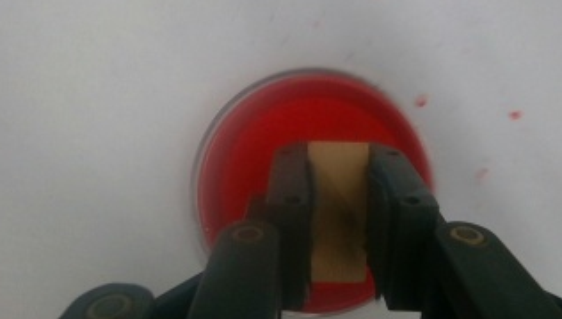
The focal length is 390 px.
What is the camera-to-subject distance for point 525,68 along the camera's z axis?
146 mm

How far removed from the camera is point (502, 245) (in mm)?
67

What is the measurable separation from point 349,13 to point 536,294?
0.113 meters

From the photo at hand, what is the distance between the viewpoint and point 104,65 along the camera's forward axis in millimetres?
132

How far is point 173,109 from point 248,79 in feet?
0.091

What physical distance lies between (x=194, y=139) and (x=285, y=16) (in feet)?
0.176

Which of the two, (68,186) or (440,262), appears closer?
(440,262)

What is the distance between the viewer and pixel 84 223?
0.133 m

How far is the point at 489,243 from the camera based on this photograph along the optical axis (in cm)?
6.8

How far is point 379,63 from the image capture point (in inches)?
5.55

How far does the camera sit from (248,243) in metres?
0.071

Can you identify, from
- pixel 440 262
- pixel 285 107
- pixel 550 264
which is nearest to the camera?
pixel 440 262

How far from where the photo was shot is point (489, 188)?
0.146 m

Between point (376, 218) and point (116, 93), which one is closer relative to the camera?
point (376, 218)

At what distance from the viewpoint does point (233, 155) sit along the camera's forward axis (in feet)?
0.409

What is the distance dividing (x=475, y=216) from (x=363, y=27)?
8.4 cm

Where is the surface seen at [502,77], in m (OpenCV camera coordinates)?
(0.086, -0.032, 0.145)

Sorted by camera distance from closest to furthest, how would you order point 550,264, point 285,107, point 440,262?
1. point 440,262
2. point 285,107
3. point 550,264

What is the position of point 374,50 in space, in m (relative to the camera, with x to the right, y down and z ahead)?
(0.034, -0.040, 0.141)

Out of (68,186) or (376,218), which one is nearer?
(376,218)

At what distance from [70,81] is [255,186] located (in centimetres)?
7.0

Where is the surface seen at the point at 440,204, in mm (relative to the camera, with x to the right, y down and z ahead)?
(61, 17, 145)

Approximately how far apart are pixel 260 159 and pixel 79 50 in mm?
70
